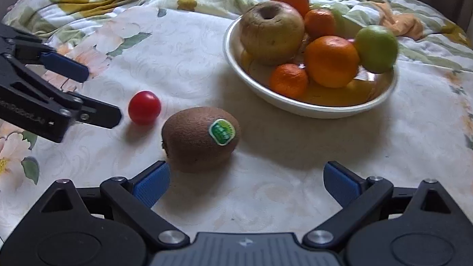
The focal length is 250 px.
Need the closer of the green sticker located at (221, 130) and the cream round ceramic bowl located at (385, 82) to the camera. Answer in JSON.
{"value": "green sticker"}

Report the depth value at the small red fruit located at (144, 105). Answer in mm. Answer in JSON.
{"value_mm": 215}

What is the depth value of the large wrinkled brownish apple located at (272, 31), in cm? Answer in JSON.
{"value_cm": 23.3}

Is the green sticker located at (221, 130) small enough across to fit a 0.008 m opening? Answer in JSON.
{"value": false}

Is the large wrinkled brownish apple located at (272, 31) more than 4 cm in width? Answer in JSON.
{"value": true}

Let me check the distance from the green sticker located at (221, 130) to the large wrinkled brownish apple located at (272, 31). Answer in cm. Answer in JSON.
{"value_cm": 11.1}

